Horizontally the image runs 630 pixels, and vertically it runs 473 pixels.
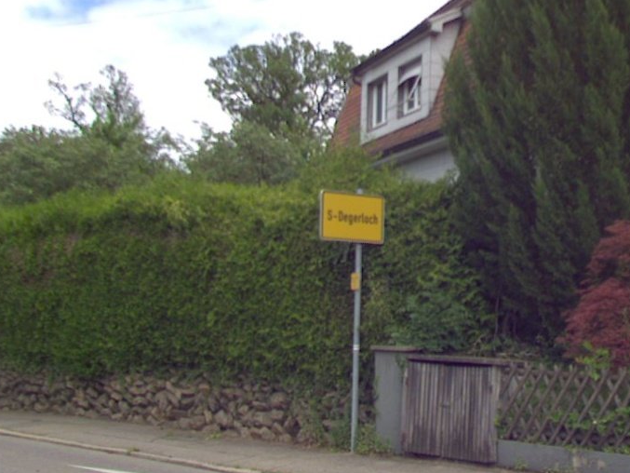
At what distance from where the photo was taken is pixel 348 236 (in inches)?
466

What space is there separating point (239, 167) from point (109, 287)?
22.1 feet

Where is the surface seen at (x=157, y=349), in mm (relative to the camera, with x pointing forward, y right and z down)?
(15218, -2526, 1799)

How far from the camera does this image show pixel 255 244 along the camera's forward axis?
13.3 m

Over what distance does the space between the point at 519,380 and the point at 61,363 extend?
9.76 metres

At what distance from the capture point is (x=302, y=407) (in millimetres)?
12798

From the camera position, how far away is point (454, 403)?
10.8 meters

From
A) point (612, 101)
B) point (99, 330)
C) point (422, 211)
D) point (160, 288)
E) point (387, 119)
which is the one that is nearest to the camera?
point (612, 101)

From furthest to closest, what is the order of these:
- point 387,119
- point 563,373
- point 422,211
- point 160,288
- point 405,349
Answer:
point 387,119 → point 160,288 → point 422,211 → point 405,349 → point 563,373

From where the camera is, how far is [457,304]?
11751mm

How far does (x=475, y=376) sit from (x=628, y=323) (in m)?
1.86

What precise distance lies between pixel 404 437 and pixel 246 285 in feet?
11.4

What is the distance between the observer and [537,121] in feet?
35.5

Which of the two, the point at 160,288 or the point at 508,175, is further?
the point at 160,288

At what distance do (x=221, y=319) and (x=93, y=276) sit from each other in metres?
3.43

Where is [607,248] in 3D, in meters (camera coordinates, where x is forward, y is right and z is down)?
(10.58, 3.41, 0.13)

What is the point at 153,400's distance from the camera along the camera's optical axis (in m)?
15.5

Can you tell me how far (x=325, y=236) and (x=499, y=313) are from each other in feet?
8.16

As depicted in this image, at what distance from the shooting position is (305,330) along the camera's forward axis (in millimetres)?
12566

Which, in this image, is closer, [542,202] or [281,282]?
[542,202]

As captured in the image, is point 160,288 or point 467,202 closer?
point 467,202

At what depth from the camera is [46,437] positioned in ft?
47.8

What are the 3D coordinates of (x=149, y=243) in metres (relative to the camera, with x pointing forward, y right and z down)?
(14.96, -2.59, 0.13)
